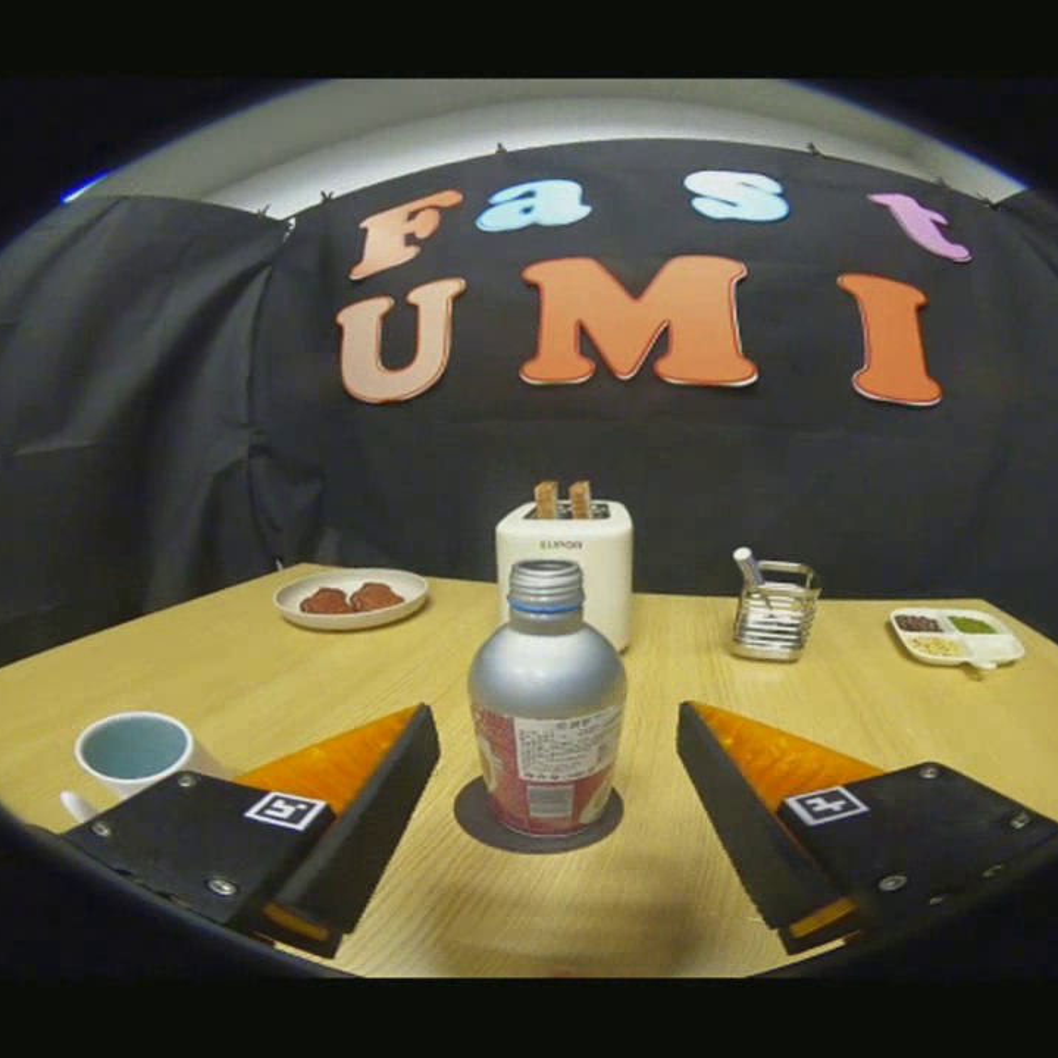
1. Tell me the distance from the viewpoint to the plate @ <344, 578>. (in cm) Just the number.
68.6
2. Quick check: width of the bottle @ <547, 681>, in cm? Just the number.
6.9
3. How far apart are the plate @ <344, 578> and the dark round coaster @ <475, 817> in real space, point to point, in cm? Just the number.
52.7
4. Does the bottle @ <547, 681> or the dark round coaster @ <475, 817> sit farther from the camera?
dark round coaster
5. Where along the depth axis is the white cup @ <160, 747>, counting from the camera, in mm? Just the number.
195
